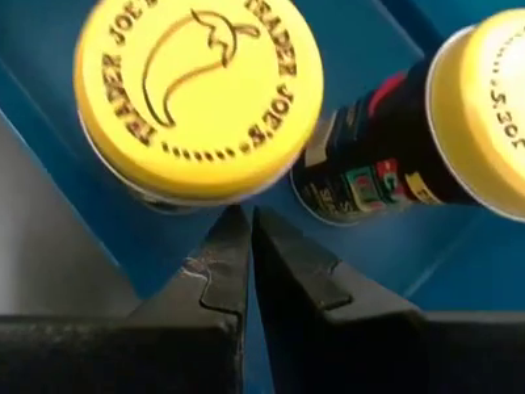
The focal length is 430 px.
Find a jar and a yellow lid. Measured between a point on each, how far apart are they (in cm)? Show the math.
Jar: at (495, 130), depth ~ 9.1 cm
Yellow lid: at (200, 83), depth ~ 8.1 cm
Offset across the image ~ 6.3 cm
Depth offset = 9.1 - 8.1 = 1.0 cm
Total distance = sqrt(offset across the image**2 + depth offset**2) = sqrt(6.3**2 + 1.0**2) = 6.4 cm
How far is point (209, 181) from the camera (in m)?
0.078
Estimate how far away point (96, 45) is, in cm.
8.0
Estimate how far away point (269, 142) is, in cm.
8.0
